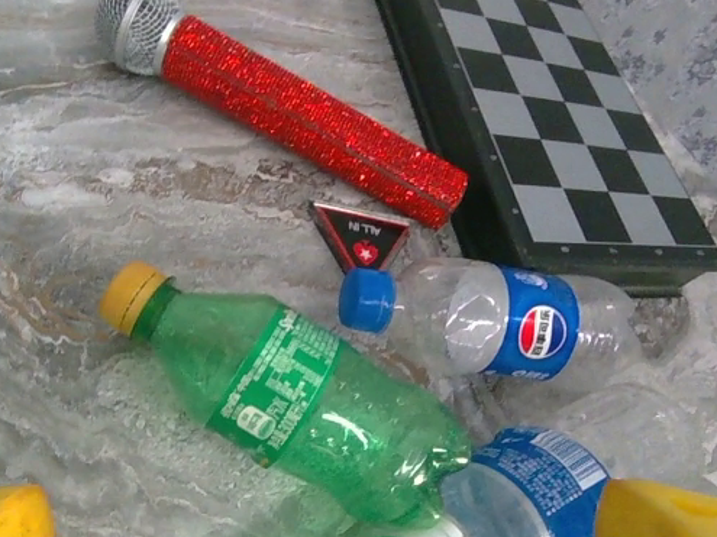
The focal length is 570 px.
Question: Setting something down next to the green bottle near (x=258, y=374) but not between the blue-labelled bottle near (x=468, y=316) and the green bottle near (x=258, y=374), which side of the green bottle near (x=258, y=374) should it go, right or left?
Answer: left

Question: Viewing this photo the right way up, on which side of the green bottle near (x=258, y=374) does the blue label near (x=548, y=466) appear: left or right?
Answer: right

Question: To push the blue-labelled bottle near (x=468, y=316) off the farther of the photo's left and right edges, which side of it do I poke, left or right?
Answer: right

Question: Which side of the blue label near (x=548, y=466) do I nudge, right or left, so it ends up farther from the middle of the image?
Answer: left

